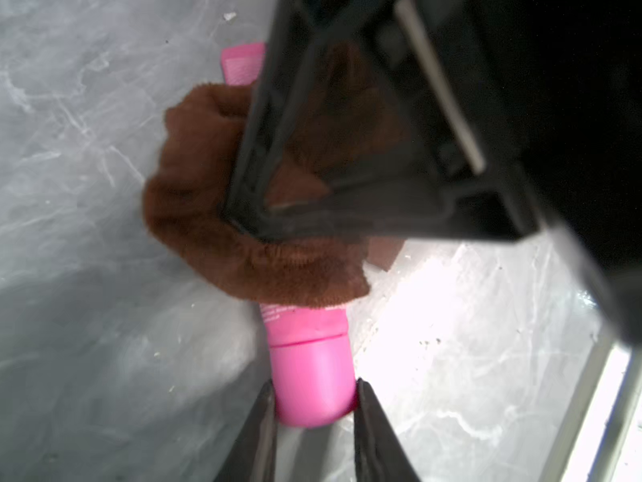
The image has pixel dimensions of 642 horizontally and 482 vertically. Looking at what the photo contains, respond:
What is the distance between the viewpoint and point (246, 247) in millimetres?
95

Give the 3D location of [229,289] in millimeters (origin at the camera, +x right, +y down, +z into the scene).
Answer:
(-32, 16, 96)

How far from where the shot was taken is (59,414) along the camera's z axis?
0.095m

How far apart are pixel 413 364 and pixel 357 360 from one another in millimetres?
25

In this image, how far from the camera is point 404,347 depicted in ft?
0.383

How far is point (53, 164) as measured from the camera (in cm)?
11.1

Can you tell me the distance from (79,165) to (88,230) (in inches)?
1.06

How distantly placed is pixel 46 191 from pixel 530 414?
0.224m

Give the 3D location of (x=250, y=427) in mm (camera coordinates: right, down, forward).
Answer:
(-20, 50, 76)

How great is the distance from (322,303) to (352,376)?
2.8 centimetres

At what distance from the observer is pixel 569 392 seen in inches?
4.88

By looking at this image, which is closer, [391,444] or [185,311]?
[391,444]

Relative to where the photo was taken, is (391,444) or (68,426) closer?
(391,444)

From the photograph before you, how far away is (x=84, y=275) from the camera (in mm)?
105

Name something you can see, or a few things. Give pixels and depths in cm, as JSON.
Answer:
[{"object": "cloth", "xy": [248, 250], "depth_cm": 9.5}]

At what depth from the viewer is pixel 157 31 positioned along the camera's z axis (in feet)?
0.424

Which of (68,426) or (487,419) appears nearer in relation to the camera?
(68,426)

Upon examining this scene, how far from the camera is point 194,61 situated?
0.423 ft
